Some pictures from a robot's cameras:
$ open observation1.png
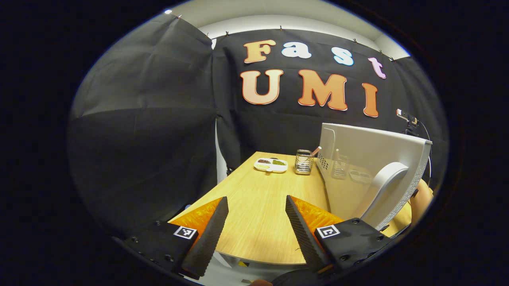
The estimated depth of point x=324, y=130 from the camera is twenty-one inches.
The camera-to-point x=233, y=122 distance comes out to forty-two inches.
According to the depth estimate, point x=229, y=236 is eight inches from the camera.
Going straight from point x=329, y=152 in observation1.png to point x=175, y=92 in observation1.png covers thirty-three inches.
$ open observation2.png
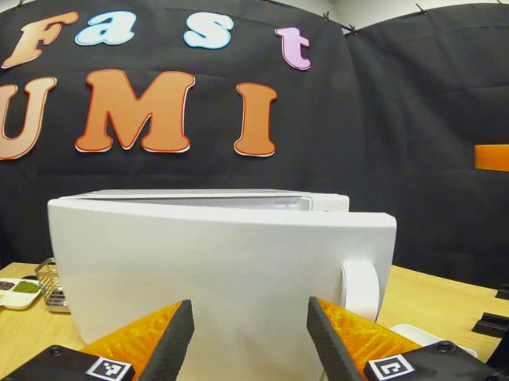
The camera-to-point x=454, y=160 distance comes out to thirty-five inches.
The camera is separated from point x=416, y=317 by fourteen inches.
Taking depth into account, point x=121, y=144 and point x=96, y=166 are four inches apart.
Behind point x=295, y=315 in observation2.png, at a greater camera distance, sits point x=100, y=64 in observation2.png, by nineteen inches.
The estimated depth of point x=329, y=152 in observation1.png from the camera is seventeen inches.
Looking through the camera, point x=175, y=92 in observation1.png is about twenty-three inches away.
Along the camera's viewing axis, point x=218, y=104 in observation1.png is thirty-nine inches out.
